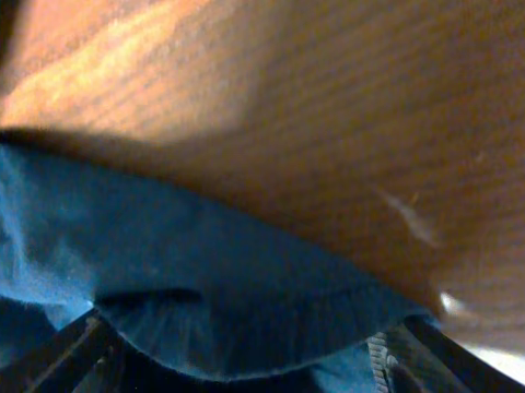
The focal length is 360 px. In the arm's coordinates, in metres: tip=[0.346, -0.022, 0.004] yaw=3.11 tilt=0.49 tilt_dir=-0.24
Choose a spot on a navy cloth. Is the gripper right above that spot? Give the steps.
Navy cloth: at (226, 284)
Going straight down, the gripper lands at: (244, 325)
Offset right in the picture ~ -0.006 m
Offset up in the picture ~ 0.010 m
Picture right, in the arm's axes = (cos(yaw), sin(yaw)) = (cos(3.11), sin(3.11)) = (-1.000, 0.032)
Picture up, in the arm's axes = (-sin(yaw), cos(yaw)) = (-0.032, -1.000)
Move = offset right * picture right + offset up * picture up = -0.006 * (-1.000, 0.032) + 0.010 * (-0.032, -1.000) = (0.006, -0.010) m
Goal = tip + move = (0.346, -0.022) + (0.006, -0.010) = (0.352, -0.032) m
Distance to move = sqrt(0.006**2 + (-0.010)**2) = 0.012 m
Lined up (within 0.02 m)? 0.012 < 0.02, so yes
